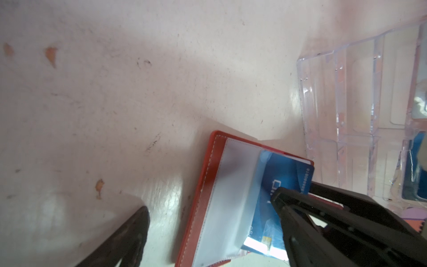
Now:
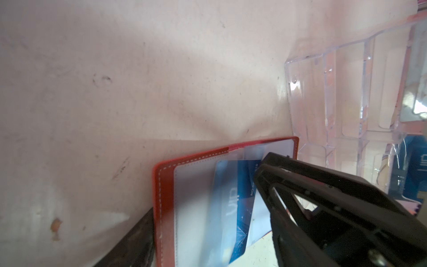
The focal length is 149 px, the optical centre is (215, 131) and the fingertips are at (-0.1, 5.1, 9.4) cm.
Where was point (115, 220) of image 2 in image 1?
[145, 188]
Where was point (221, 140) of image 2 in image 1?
[238, 127]
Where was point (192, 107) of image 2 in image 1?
[214, 94]
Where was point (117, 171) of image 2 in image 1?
[150, 144]
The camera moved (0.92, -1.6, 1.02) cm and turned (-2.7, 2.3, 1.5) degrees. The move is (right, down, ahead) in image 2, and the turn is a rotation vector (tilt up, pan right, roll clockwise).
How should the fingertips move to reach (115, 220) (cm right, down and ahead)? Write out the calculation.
Match in image 1: (145, 188)
Lens distortion: small
Without the rotation = (145, 188) rotated by (2.7, -2.3, -1.5) degrees = (140, 183)
Parallax in y = 183 - 220 = -37 px
Pixels from centre = 183 - 131 = 52 px
Depth = (focal length · move down - pixels from centre · move ahead) / parallax = (149 · (-1.6) - 52 · 1.02) / (-37) = (-238.4 - 53.04) / (-37) = -291.44 / (-37) = 7.9 cm
Right of the camera ≈ -5.3 cm
Down from the camera ≈ 4.4 cm
From the fingertips = (right, down, depth) - fingertips = (-5.3, 4.4, 7.9) - (-0.1, 5.1, 9.4) = (-5.2, -0.7, -1.5) cm
Between the fingers? no
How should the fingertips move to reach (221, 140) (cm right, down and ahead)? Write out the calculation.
Match in image 1: (238, 127)
Lens distortion: small, but non-square pixels can throw off triangulation
Depth ≈ 11.4 cm
Right of the camera = (x - centre x) · depth / focal length = (221 - 215) · 11.4 / 149 = 0.5 cm
Down from the camera = (y - centre y) · depth / focal length = (140 - 131) · 11.4 / 149 = 0.7 cm
From the fingertips = (right, down, depth) - fingertips = (0.5, 0.7, 11.4) - (-0.1, 5.1, 9.4) = (0.6, -4.4, 2.0) cm
Between the fingers? no
